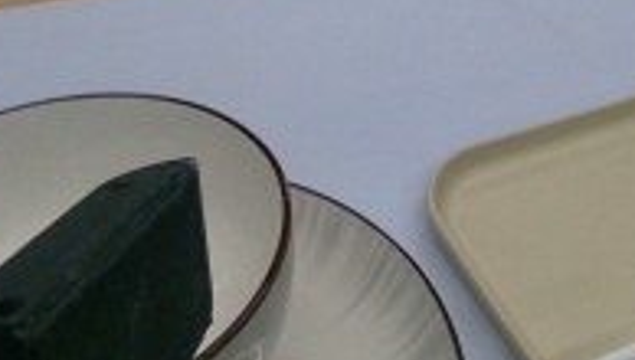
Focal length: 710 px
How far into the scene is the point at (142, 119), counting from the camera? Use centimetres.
22.5
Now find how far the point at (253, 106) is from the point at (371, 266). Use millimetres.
129
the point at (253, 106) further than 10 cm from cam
Yes
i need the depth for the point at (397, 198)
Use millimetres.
288
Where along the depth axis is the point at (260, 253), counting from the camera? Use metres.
0.199
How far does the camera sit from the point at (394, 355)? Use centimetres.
21.9
